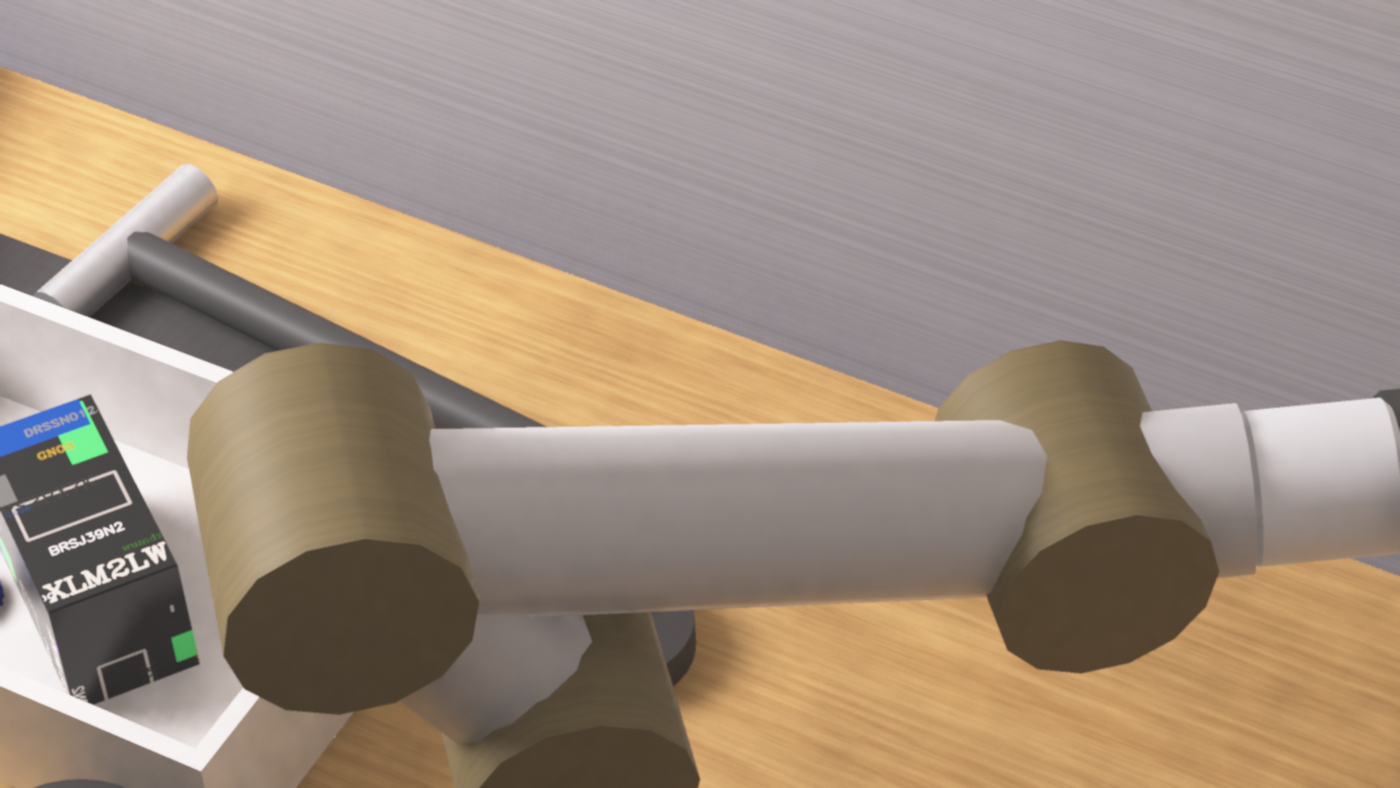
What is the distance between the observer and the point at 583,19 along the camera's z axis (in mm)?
2115

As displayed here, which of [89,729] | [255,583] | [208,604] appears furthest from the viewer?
[208,604]

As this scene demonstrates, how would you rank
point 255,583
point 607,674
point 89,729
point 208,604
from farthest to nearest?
point 208,604 > point 89,729 > point 607,674 > point 255,583

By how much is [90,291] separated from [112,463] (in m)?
0.177

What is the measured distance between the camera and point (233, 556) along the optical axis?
4.107 feet

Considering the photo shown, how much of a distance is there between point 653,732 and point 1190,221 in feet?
2.384

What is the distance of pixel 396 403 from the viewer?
4.247 ft

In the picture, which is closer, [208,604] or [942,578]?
[942,578]

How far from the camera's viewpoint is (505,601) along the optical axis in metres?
1.306

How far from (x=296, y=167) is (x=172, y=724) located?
0.823 metres

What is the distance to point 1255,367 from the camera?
6.632ft

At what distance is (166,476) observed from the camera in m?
1.695

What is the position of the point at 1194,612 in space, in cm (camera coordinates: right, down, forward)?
(19.8, 8.8, 143.2)

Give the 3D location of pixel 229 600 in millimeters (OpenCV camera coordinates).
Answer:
(-164, 72, 1245)

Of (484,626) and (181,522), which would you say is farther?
(181,522)

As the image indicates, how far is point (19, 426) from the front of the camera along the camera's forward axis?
64.04 inches

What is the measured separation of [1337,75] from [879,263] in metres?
0.367

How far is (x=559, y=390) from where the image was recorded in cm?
173.0

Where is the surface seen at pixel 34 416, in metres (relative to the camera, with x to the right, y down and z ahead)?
(-0.304, 0.010, 1.631)

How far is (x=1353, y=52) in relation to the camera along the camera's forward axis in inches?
72.09

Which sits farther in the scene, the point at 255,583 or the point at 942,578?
the point at 942,578

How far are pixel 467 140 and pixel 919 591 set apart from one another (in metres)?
0.915

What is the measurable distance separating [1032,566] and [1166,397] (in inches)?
27.77
